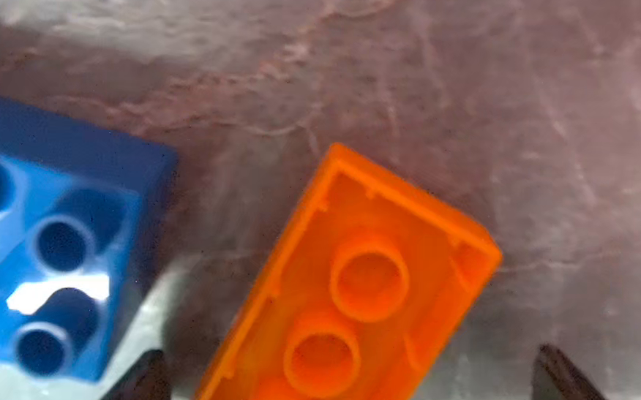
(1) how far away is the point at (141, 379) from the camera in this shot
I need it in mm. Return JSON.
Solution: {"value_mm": 95}
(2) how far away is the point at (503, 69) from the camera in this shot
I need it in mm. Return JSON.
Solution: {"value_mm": 84}
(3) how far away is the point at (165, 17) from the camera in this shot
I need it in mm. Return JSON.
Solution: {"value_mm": 81}
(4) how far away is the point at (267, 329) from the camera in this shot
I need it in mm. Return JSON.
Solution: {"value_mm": 88}
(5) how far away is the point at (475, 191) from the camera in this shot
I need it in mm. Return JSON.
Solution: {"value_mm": 93}
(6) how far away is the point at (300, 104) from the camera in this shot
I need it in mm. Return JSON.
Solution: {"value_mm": 87}
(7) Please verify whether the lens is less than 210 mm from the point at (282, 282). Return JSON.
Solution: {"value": true}
